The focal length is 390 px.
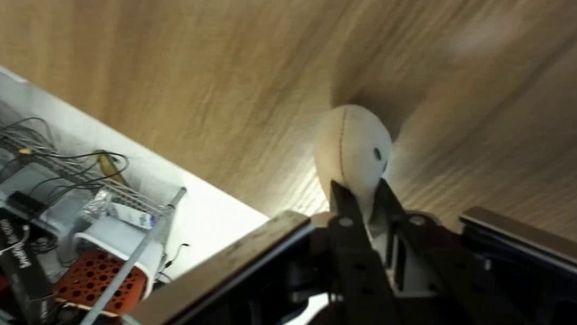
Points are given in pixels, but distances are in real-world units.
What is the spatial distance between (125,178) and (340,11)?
4.649 ft

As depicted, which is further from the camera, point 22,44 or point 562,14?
point 22,44

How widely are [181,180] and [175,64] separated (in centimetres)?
120.0

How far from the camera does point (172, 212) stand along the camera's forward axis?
142.0cm

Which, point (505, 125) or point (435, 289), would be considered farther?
point (505, 125)

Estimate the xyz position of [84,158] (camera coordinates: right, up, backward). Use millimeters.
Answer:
(-727, 15, -1422)

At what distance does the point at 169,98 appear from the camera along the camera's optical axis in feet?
0.738

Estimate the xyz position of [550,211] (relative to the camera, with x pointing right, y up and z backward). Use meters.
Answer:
(0.134, -0.025, -0.198)

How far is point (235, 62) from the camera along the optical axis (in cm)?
19.7

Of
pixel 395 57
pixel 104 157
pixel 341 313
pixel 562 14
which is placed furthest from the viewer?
pixel 104 157

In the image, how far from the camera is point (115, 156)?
1.381 metres

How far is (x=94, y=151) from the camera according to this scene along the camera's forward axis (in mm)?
1402

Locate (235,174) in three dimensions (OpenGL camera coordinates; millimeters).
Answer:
(-34, -8, -250)

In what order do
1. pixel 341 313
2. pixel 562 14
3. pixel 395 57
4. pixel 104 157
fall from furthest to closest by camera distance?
pixel 104 157 > pixel 395 57 > pixel 562 14 > pixel 341 313

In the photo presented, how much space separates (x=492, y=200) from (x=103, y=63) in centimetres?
22.4

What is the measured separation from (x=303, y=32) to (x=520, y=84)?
9.4 centimetres

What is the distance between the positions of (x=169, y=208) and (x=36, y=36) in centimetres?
123.2

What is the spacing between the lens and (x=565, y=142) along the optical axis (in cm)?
17.2

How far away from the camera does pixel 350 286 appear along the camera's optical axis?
87 mm

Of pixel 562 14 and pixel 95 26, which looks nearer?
pixel 562 14

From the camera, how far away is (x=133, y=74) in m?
0.221

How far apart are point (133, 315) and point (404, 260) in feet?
0.259

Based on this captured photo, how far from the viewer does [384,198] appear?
149 mm
